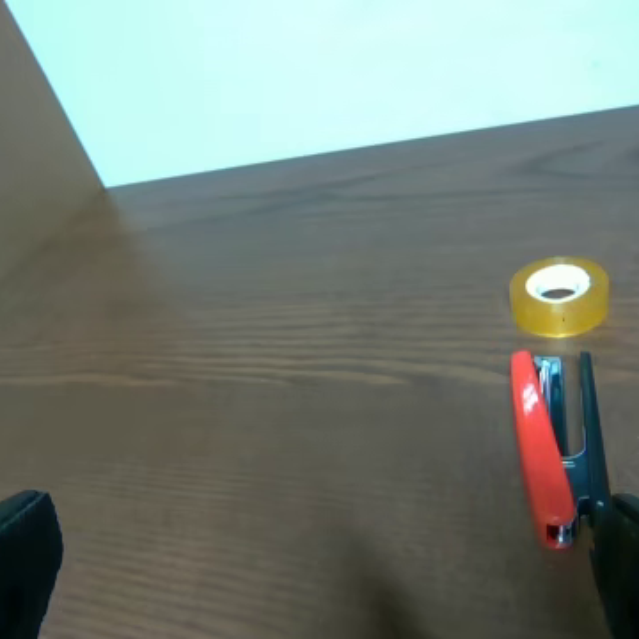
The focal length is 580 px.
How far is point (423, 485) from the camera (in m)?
0.28
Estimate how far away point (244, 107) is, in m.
0.63
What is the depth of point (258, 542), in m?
0.28
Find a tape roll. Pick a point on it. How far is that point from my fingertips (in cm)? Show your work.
Where the fingertips would meet: at (315, 524), depth: about 9.5 cm
Tape roll: at (560, 286), depth: about 34.2 cm
Ahead = object depth - fingertip depth = 34.2 - 9.5 = 24.7 cm
Right of the fingertips: about 14.3 cm
Down from the fingertips: about -5.4 cm
Distance = sqrt(ahead^2 + right^2 + down^2) = sqrt(24.7^2 + 14.3^2 + (-5.4)^2) = 29.0 cm
